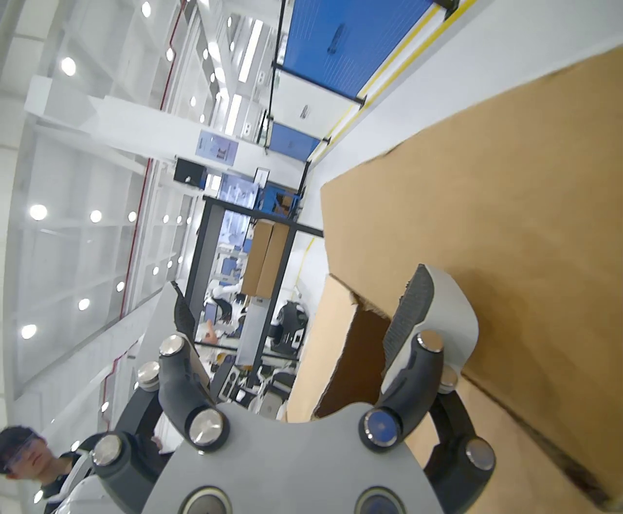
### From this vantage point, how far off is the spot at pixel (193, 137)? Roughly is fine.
In this image, the depth of the spot at pixel (193, 137) is roughly 374cm.

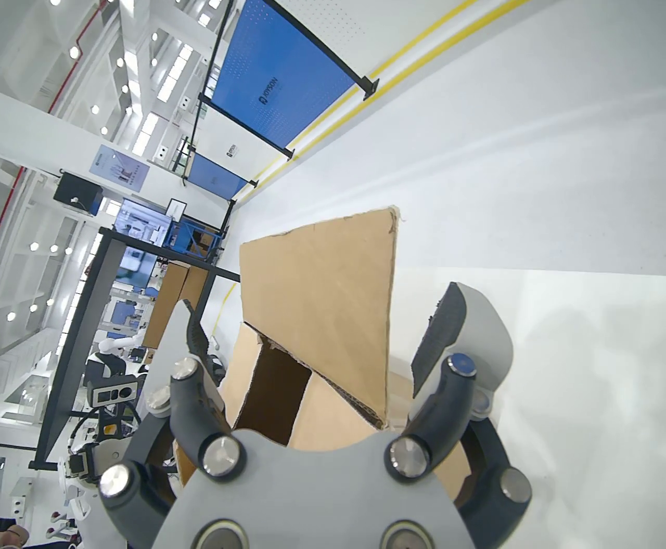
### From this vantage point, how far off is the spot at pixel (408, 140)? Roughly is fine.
In this image, the depth of the spot at pixel (408, 140) is roughly 141cm.

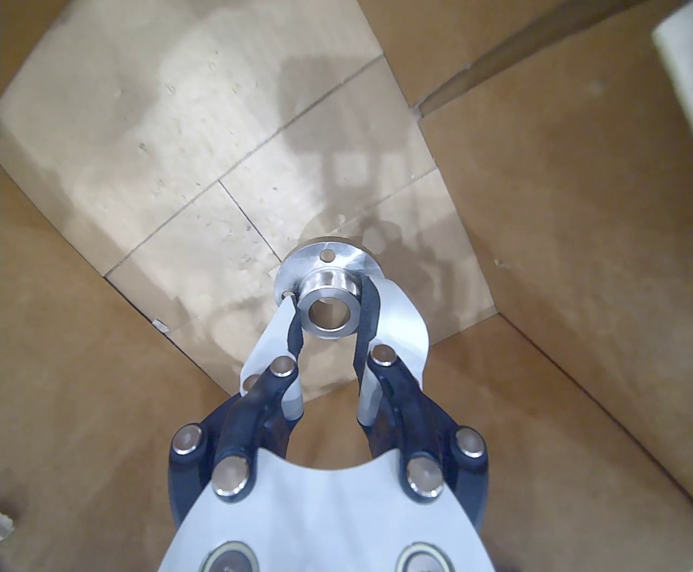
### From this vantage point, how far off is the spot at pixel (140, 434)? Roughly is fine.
In this image, the depth of the spot at pixel (140, 434) is roughly 15cm.

